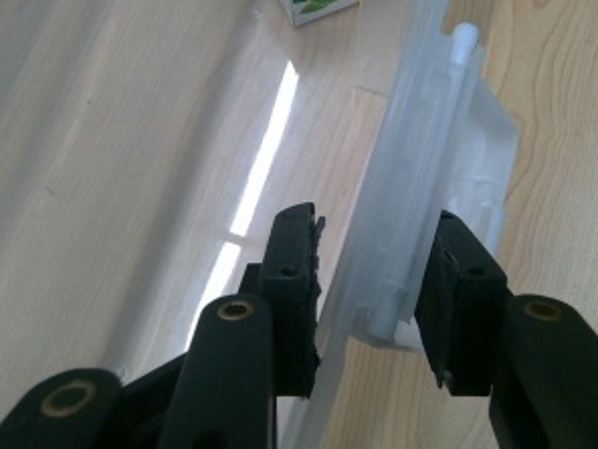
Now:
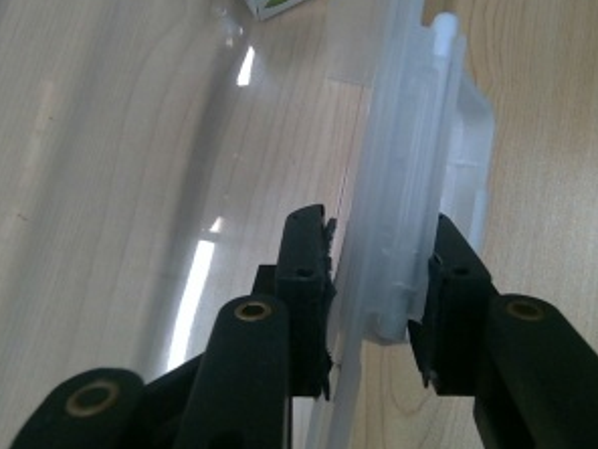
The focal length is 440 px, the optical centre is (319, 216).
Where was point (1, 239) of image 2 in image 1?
[31, 213]
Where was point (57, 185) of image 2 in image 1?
[87, 167]
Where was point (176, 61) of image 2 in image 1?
[211, 59]
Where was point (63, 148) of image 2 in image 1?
[97, 133]
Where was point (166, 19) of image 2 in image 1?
[205, 17]
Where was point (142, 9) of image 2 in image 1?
[184, 6]
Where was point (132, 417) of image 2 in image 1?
on the gripper
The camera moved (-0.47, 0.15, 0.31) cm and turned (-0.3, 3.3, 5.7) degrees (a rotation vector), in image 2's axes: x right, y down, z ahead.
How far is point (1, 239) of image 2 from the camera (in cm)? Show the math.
Same point in image 1: (31, 213)
Lens distortion: small
Without the rotation = (31, 213) rotated by (0.3, -3.3, -5.7) degrees = (-6, 242)
Parallax in x = -6 − 1 = -7 px, too small to triangulate
Depth by eye ≈ 17.4 cm
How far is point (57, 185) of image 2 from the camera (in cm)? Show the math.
Same point in image 1: (87, 167)
Lens distortion: small
Without the rotation = (87, 167) rotated by (0.3, -3.3, -5.7) degrees = (49, 188)
Parallax in x = 49 − 57 = -8 px, too small to triangulate
Depth by eye ≈ 17.7 cm
